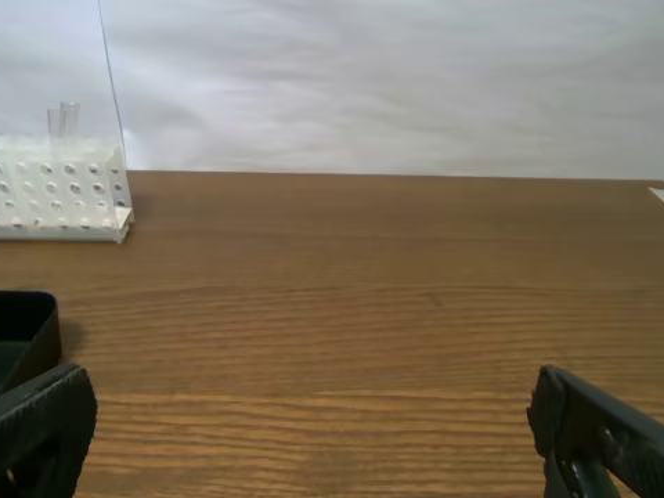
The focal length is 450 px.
Should someone behind the camera, looking the same way, grab the white perforated rack at (10, 187) with their left or right hand to avoid reaching across their body?
1) left
2) right
1
Moving sideways, through which edge could the white perforated rack at (10, 187) leave the frame only after the longer trip: left or right?
1) left
2) right
2
